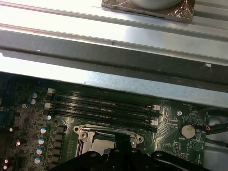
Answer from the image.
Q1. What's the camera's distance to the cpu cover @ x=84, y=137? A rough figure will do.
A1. approximately 8 inches

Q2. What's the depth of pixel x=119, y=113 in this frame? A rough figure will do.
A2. approximately 8 inches

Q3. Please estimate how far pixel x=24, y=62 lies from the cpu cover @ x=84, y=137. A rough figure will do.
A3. approximately 6 inches

